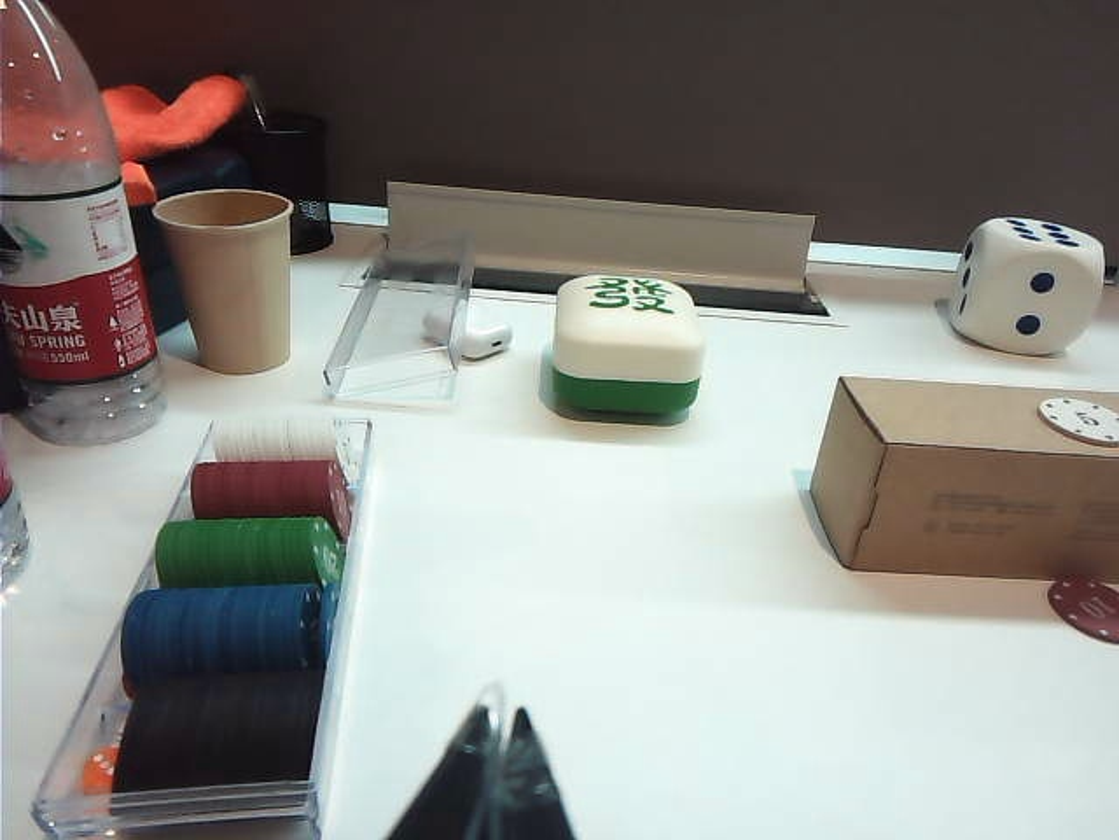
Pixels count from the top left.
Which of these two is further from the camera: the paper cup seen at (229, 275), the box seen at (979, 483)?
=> The paper cup
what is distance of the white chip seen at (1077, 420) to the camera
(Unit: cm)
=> 35.4 centimetres
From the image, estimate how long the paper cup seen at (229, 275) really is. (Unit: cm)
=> 10.9 centimetres
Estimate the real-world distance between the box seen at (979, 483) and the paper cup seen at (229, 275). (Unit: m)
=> 0.394 metres
